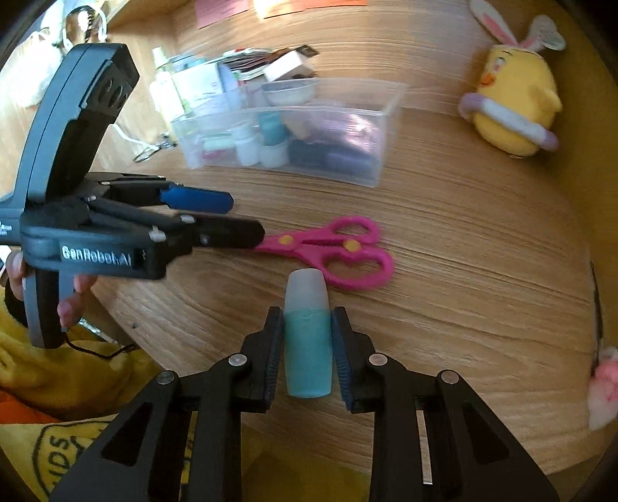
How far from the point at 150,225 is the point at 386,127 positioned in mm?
174

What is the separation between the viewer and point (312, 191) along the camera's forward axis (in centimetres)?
21.1

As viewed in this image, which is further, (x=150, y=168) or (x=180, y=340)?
(x=150, y=168)

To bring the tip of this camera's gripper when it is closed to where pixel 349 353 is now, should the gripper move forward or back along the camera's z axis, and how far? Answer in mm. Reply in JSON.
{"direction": "back", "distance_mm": 47}

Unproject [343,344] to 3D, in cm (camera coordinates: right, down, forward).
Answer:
(1.5, 3.4, 8.8)

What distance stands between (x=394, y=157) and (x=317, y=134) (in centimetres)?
10.3

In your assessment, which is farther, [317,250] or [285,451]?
[317,250]

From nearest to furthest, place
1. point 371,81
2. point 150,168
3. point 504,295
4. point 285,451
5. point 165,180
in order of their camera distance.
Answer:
1. point 285,451
2. point 504,295
3. point 165,180
4. point 371,81
5. point 150,168

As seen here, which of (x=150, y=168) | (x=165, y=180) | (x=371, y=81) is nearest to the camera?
(x=165, y=180)

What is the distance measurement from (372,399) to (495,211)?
0.670 feet

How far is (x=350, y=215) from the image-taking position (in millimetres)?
184

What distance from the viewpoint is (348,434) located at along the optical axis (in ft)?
0.297

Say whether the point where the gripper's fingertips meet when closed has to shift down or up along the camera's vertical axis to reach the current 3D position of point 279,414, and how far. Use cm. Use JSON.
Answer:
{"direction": "down", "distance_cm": 4.4}

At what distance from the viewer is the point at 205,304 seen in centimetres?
15.0

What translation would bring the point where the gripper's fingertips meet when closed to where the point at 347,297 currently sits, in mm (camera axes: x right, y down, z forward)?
(24, -12, 10)

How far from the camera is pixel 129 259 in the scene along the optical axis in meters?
0.083

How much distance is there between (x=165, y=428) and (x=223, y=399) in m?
0.021

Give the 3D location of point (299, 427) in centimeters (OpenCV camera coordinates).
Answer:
(-0.3, 8.4, 9.6)

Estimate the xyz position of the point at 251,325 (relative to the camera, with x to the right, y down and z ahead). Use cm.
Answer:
(-3.2, 4.1, 13.7)

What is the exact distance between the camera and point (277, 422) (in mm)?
99

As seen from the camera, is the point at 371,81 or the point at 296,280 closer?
the point at 296,280

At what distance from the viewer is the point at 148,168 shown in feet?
1.136

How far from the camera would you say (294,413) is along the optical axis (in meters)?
0.101

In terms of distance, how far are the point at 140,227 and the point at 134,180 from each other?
92 millimetres

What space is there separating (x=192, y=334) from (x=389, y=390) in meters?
0.124

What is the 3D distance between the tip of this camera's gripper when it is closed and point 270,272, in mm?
46

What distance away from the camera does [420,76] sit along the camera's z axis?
0.964 feet
